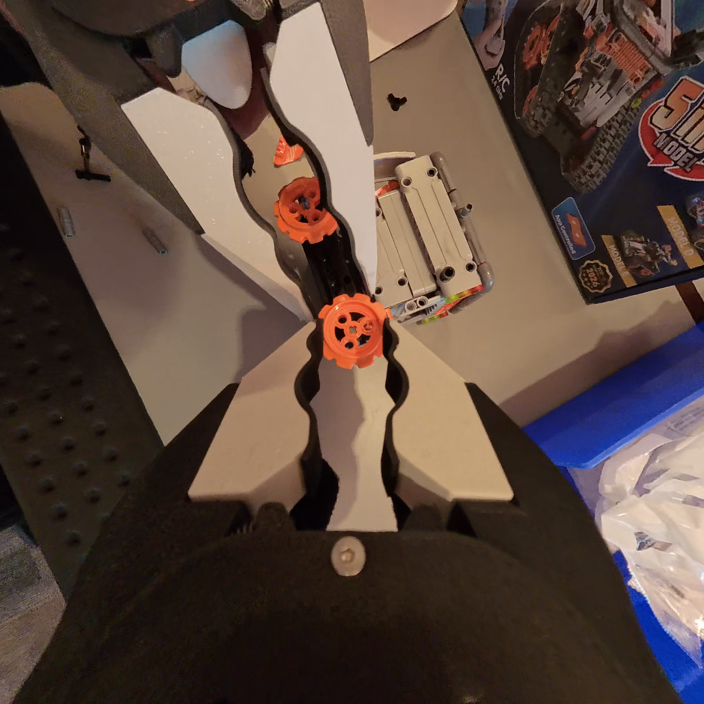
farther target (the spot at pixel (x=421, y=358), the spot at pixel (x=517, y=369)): spot at pixel (x=517, y=369)
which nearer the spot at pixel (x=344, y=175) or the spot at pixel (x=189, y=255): spot at pixel (x=344, y=175)
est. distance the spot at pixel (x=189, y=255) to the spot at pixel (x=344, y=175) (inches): 8
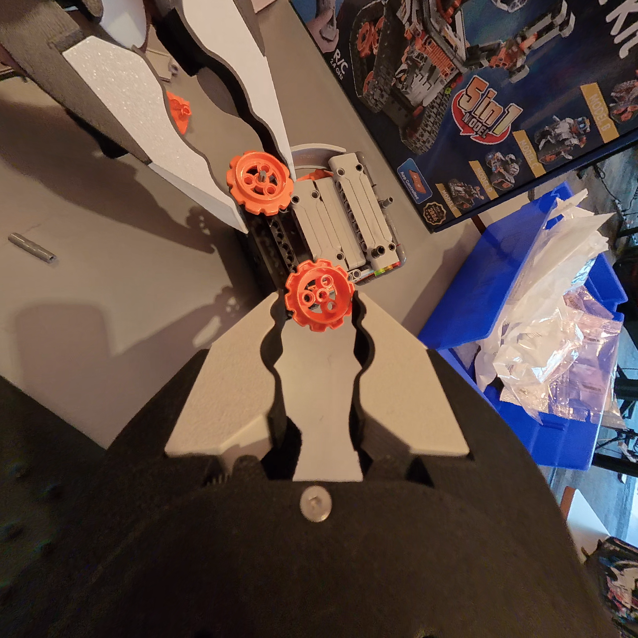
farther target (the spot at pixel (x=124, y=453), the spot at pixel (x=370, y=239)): spot at pixel (x=370, y=239)
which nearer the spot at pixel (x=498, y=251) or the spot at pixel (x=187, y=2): spot at pixel (x=187, y=2)
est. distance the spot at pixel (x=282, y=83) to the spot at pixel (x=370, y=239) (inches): 9
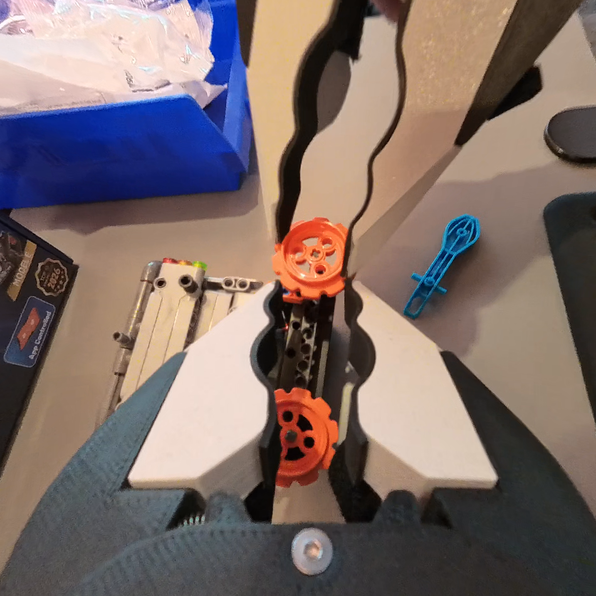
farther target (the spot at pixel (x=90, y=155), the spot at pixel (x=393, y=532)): spot at pixel (x=90, y=155)
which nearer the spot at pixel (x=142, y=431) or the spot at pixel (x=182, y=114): spot at pixel (x=142, y=431)
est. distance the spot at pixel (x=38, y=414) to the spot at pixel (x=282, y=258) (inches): 10
